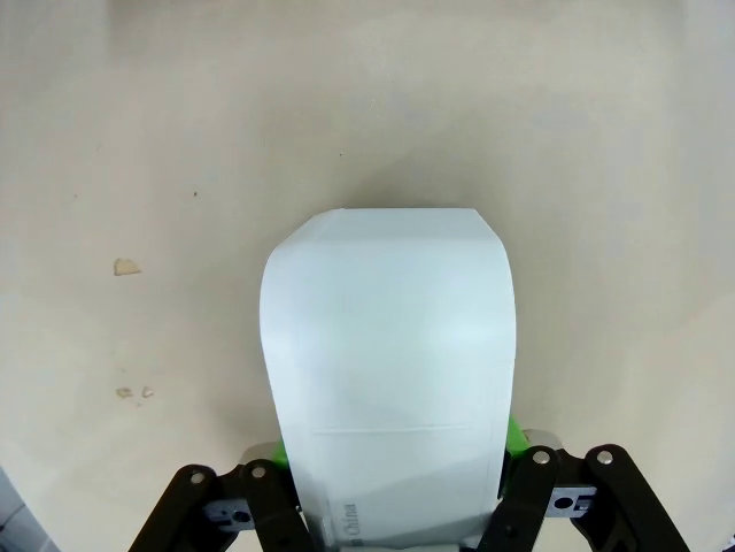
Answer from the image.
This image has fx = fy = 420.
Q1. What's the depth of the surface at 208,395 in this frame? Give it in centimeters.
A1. 16.1 cm

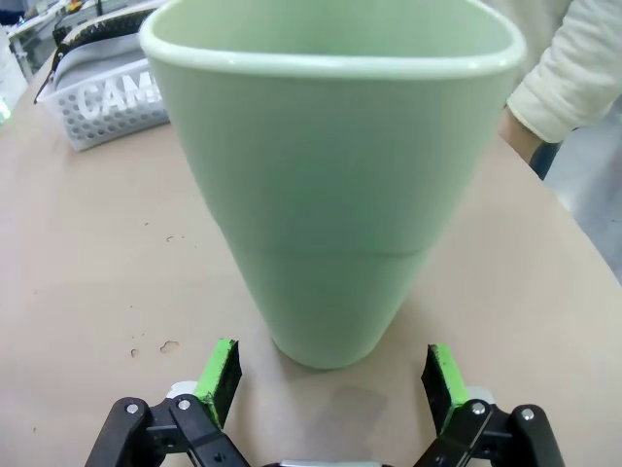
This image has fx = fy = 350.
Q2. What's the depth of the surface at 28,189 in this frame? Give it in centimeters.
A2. 26.8 cm

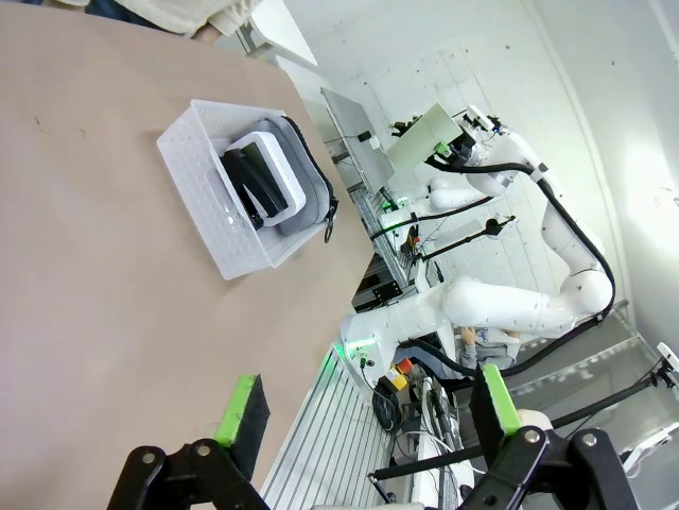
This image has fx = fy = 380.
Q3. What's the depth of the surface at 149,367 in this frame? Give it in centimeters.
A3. 30.2 cm

